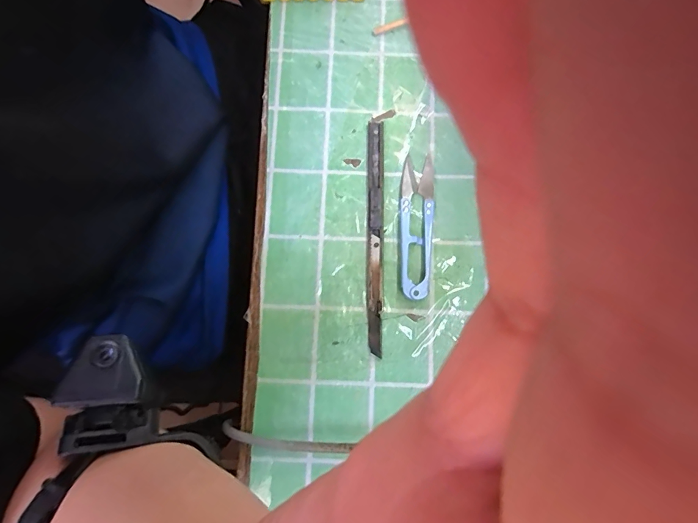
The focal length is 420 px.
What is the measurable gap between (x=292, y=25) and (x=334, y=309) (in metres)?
0.22

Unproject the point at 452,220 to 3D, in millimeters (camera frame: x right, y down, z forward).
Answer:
(73, -29, 288)

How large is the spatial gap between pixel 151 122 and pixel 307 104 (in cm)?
11.7

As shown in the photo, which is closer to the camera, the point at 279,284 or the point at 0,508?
the point at 0,508

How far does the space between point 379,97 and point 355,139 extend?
3.8 cm

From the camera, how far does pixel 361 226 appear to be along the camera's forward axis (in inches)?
11.56

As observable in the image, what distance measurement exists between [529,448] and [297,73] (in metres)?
0.58

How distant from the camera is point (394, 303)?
0.29 m

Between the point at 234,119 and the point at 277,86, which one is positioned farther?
the point at 234,119

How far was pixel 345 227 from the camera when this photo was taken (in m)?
0.29

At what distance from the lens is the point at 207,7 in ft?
1.49

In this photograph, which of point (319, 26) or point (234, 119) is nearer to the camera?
point (319, 26)

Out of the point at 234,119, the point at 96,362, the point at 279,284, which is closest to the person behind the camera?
the point at 96,362

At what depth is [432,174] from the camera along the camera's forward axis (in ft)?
0.96

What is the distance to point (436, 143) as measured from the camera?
0.30 metres

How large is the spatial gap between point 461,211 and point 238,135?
233 millimetres

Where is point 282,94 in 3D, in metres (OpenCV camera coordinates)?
(-0.049, -0.124, 0.307)

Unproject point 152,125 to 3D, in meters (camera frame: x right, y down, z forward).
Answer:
(-0.145, -0.102, 0.313)

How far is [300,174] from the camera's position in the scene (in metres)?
0.30

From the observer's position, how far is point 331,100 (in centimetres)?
30.3

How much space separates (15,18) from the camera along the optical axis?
251 millimetres

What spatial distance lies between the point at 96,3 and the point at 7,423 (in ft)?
0.95

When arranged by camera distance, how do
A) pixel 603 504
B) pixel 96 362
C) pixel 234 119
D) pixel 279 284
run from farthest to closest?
pixel 603 504, pixel 234 119, pixel 279 284, pixel 96 362
